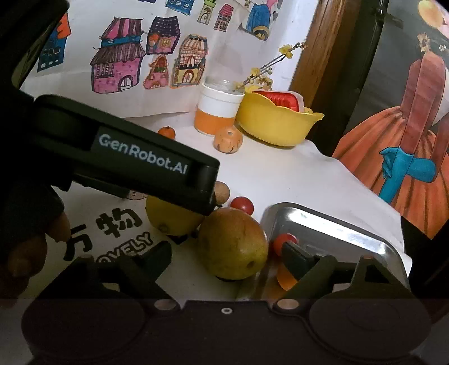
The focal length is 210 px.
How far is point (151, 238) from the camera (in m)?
0.171
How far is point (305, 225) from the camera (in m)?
0.243
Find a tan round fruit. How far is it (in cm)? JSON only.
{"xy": [233, 246], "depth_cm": 13.3}
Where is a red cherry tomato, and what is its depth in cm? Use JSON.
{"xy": [242, 203], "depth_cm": 22.0}
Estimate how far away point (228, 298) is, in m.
0.147
